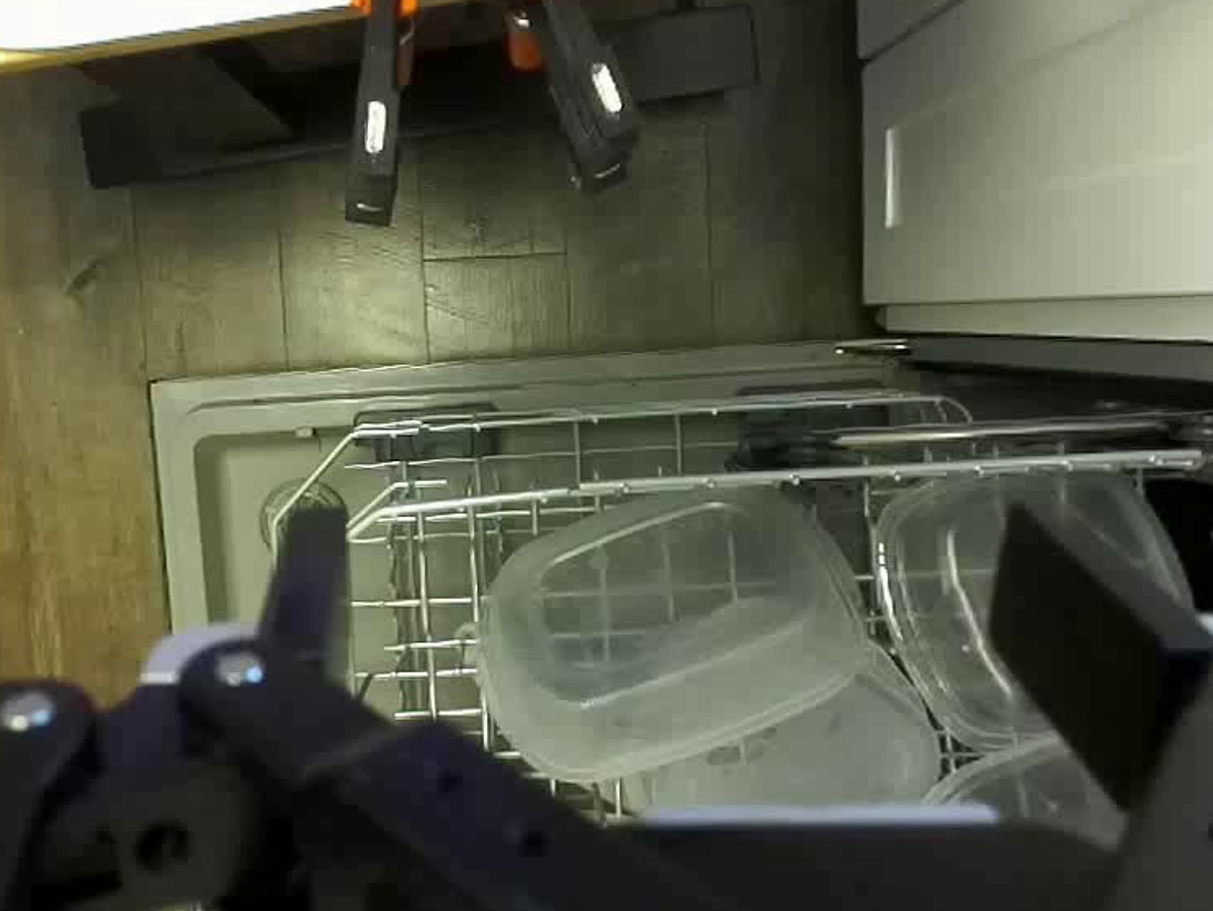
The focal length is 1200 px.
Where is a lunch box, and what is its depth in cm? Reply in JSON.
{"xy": [677, 633], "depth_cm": 66.7}
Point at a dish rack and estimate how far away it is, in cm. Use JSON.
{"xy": [1040, 455], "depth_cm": 64.8}
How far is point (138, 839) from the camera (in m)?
0.112
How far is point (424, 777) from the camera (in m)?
0.092
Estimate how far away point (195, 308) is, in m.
1.317
